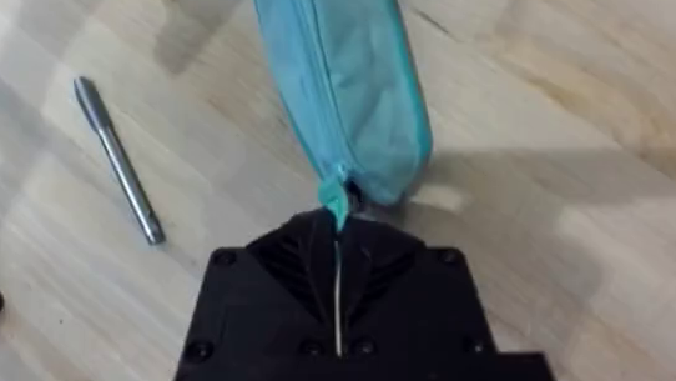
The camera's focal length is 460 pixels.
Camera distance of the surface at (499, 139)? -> From the lens, the surface at (499, 139) is about 294 millimetres away.
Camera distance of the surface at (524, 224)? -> From the lens, the surface at (524, 224) is about 293 millimetres away.
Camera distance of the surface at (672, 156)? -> From the lens, the surface at (672, 156) is about 273 millimetres away.
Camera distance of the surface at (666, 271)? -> From the lens, the surface at (666, 271) is about 278 millimetres away.
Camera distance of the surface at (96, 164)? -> From the lens, the surface at (96, 164) is about 359 millimetres away.
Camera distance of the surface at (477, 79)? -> From the lens, the surface at (477, 79) is about 295 millimetres away.
